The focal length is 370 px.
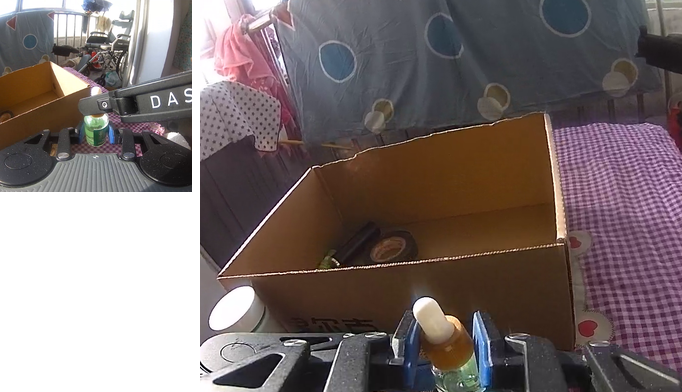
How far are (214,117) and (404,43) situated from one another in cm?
83.2

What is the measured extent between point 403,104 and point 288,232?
1349mm

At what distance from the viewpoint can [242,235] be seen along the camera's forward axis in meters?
1.207

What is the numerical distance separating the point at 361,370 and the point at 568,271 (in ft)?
0.521

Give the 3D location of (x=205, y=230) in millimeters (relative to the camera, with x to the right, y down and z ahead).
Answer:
(-792, 96, 1061)

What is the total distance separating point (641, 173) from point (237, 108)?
4.202 ft

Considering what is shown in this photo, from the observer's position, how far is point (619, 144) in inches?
18.21

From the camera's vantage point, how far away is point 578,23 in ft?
4.190

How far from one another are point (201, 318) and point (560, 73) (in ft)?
5.150

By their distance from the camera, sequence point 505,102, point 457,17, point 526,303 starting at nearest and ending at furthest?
point 526,303 < point 457,17 < point 505,102

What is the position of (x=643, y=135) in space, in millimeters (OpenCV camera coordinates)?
(287, -91, 469)

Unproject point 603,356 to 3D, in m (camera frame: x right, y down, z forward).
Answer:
(0.039, 0.037, 0.076)

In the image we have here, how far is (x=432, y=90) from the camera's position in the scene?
158.5 centimetres

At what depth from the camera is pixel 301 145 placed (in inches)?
72.98

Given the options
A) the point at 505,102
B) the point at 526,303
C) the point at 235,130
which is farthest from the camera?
the point at 505,102

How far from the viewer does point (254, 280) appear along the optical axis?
269 mm

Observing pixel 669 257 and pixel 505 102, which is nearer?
pixel 669 257

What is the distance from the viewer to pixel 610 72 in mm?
1343

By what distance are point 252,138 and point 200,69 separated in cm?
85.0

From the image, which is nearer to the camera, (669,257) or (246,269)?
(669,257)

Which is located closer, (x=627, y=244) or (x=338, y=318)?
(x=338, y=318)

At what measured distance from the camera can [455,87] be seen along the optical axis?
5.086ft

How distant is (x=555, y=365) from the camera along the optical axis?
7.5 centimetres
